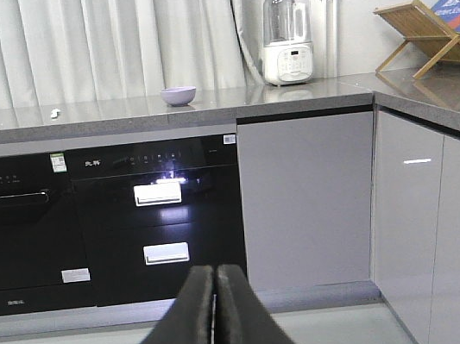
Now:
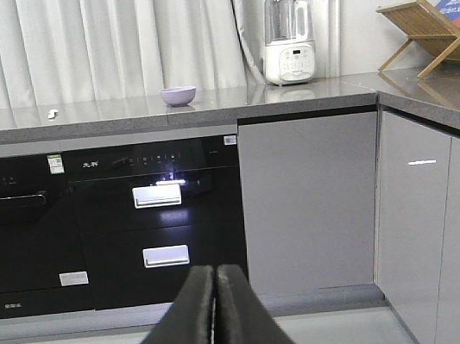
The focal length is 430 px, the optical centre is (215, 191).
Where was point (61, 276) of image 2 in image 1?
[63, 273]
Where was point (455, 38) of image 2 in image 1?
[449, 39]
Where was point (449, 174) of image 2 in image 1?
[442, 172]
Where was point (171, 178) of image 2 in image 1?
[171, 176]
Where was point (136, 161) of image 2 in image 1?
[137, 160]
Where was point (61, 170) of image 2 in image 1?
[64, 168]
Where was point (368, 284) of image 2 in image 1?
[364, 281]
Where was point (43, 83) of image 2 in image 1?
[45, 83]
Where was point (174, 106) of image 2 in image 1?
[175, 106]
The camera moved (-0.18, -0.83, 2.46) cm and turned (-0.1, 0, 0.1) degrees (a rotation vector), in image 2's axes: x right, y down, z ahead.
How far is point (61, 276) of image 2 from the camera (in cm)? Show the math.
In image 1: (63, 273)
Lens distortion: small
Corrected for the turn = (63, 273) rotated by (0.1, 0, -0.1) degrees = (63, 272)
Disparity in y = 272 - 276 = -4 px, too small to triangulate
Estimated depth ≈ 158.0 cm
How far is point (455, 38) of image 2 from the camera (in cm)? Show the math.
In image 1: (449, 39)
Lens distortion: small
Corrected for the turn = (449, 39) rotated by (0.1, 0, -0.1) degrees = (449, 38)
Disparity in x = 449 - 455 = -6 px, too small to triangulate
Estimated depth ≈ 143.2 cm
